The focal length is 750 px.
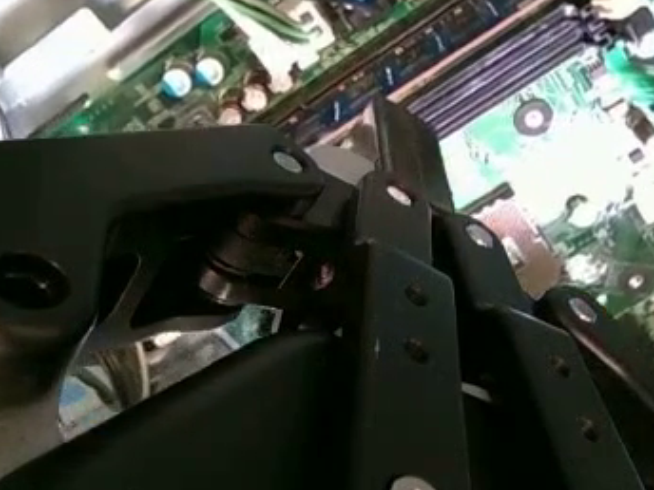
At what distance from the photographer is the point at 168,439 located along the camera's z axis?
0.223 ft

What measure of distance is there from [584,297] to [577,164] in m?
0.12

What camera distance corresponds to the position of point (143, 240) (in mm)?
95

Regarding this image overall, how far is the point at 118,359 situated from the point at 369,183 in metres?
0.17

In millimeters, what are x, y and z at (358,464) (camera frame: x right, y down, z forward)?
(3, 18, 66)

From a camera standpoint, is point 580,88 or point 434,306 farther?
point 580,88

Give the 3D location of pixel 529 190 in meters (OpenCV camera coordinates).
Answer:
(0.065, -0.017, 0.237)

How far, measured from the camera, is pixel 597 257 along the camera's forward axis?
0.25 metres

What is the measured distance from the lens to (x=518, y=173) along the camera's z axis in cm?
23.3

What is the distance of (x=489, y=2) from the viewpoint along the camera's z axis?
0.588 ft

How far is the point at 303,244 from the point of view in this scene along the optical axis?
0.362 feet

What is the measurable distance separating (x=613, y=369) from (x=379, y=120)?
0.07 metres

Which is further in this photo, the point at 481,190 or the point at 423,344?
the point at 481,190

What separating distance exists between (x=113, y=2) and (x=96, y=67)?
0.02 meters

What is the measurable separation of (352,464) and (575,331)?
58mm

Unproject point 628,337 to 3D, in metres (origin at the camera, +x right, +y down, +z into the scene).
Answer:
(0.047, 0.014, 0.116)

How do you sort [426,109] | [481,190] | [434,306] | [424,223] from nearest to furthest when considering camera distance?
[434,306] → [424,223] → [426,109] → [481,190]

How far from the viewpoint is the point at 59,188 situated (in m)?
0.08

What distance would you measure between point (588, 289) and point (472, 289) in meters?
0.17

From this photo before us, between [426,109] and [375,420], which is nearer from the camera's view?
[375,420]

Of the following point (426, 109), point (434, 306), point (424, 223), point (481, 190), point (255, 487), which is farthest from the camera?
point (481, 190)

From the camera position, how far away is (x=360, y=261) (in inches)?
3.73

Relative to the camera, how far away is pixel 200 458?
0.223ft
